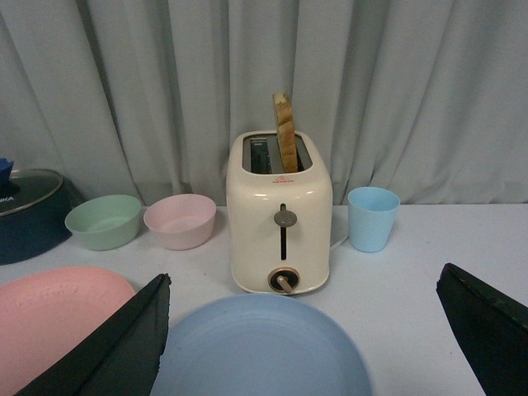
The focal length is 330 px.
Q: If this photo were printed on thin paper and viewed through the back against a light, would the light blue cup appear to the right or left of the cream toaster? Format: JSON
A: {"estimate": "left"}
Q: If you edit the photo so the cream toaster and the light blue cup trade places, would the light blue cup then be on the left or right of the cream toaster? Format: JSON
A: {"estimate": "left"}
